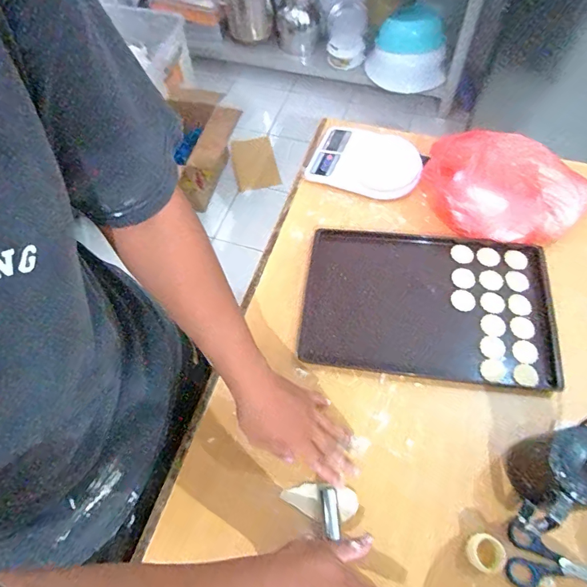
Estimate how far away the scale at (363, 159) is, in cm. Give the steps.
Edge pixels: (316, 148), (420, 177)
Actual size ≈ 20.3 cm
Apparent size = sqrt((420 - 316)^2 + (177 - 148)^2) = 108 px
Focal length ≈ 420 px
Distance from the camera = focal length * actual size / apparent size = 420 * 20.3 / 108 = 78.9 cm
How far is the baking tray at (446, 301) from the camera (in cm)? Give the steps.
Edge pixels: (302, 298), (556, 324)
Actual size ≈ 40.5 cm
Apparent size = sqrt((556 - 302)^2 + (324 - 298)^2) = 255 px
Distance from the camera = focal length * actual size / apparent size = 420 * 40.5 / 255 = 66.7 cm
